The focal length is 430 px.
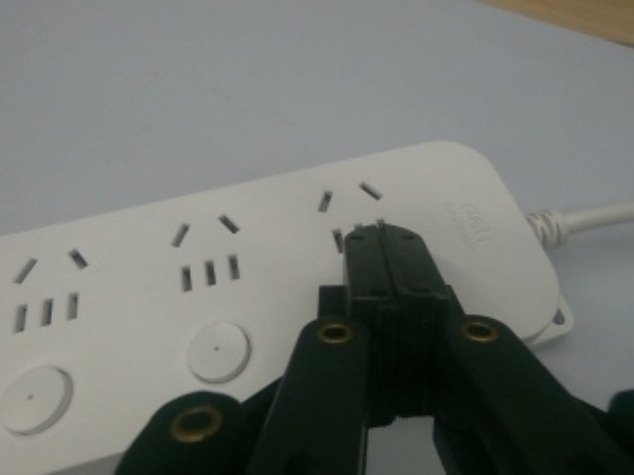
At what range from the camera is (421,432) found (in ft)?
0.386

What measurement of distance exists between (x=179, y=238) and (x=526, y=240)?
0.096 m

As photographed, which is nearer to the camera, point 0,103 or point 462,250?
point 462,250

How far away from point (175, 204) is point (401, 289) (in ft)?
0.261

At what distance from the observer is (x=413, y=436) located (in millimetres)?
116

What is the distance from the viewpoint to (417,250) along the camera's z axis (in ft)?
0.287

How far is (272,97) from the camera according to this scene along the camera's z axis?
198 millimetres

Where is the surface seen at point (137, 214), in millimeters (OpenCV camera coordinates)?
(-52, -7, 127)

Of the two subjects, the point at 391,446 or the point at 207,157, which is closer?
the point at 391,446

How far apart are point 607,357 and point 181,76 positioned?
210 millimetres

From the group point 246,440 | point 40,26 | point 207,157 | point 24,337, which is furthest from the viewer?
point 40,26

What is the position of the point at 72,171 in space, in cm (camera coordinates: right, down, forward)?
(-10.1, -2.7, 18.0)

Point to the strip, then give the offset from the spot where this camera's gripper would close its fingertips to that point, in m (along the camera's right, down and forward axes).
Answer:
(211,268), offset (-0.042, 0.002, 0.007)

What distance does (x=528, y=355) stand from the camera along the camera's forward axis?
64mm

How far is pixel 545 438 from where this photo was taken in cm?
4.9

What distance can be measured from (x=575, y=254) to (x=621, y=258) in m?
0.015

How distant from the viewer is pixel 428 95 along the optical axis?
0.633ft

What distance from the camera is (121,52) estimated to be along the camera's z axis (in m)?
0.224
